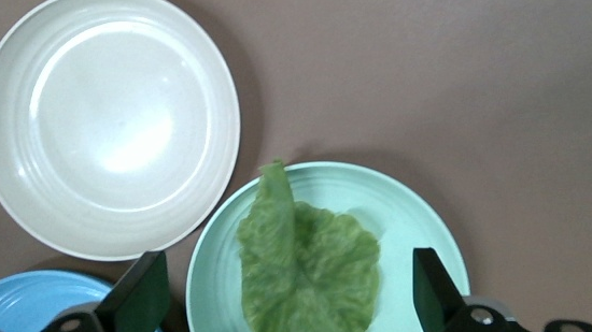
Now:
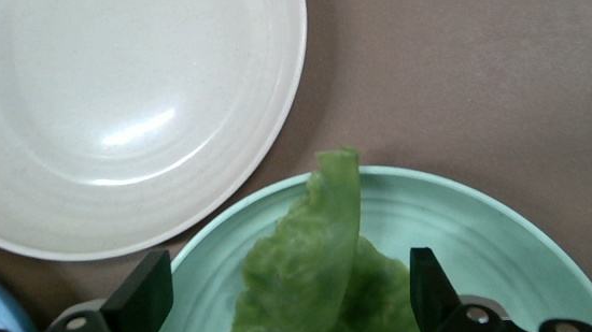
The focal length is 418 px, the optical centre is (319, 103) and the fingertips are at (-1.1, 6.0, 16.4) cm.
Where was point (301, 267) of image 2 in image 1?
[267, 229]
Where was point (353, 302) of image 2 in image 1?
[305, 237]
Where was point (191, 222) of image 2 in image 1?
[202, 218]
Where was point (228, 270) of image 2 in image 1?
[230, 238]
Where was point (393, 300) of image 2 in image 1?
[326, 231]
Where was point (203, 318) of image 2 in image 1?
[224, 267]
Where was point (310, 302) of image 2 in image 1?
[277, 245]
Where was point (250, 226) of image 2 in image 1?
[236, 211]
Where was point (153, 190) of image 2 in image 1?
[172, 205]
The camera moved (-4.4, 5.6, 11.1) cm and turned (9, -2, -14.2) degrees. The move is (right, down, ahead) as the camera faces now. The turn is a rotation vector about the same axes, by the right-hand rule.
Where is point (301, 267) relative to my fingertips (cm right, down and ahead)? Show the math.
In image 1: (267, 229)
Lens distortion: small
Without the rotation = (267, 229) rotated by (-9, 2, 14.2) degrees = (240, 287)
Parallax in x = 240 − 301 = -61 px
Pixels from centre = 240 − 319 = -79 px
Depth = (focal length × move right − pixels from centre × move ahead) / parallax = (418 × (-4.4) − (-79) × 11.1) / (-61) = (-1839.2 − (-876.9)) / (-61) = -962.3 / (-61) = 15.8 cm
Right of the camera = (x − centre x) × depth / focal length = (301 − 319) × 15.8 / 418 = -0.7 cm
Down from the camera = (y − centre y) × depth / focal length = (267 − 103) × 15.8 / 418 = 6.2 cm
Offset = (right, down, depth) − fingertips = (-0.7, 6.2, 15.8) − (-1.1, 6.0, 16.4) = (0.4, 0.2, -0.6) cm
Is that point where the fingertips would close? yes
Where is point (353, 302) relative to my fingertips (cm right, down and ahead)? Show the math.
In image 1: (305, 237)
Lens distortion: small
Without the rotation = (305, 237) rotated by (-9, 2, 14.2) degrees = (276, 306)
Parallax in x = 276 − 353 = -77 px
Pixels from centre = 276 − 319 = -43 px
Depth = (focal length × move right − pixels from centre × move ahead) / parallax = (418 × (-4.4) − (-43) × 11.1) / (-77) = (-1839.2 − (-477.3)) / (-77) = -1361.9 / (-77) = 17.7 cm
Right of the camera = (x − centre x) × depth / focal length = (353 − 319) × 17.7 / 418 = 1.4 cm
Down from the camera = (y − centre y) × depth / focal length = (302 − 103) × 17.7 / 418 = 8.4 cm
Offset = (right, down, depth) − fingertips = (1.4, 8.4, 17.7) − (-1.1, 6.0, 16.4) = (2.5, 2.4, 1.3) cm
Is that point where the fingertips would close? no
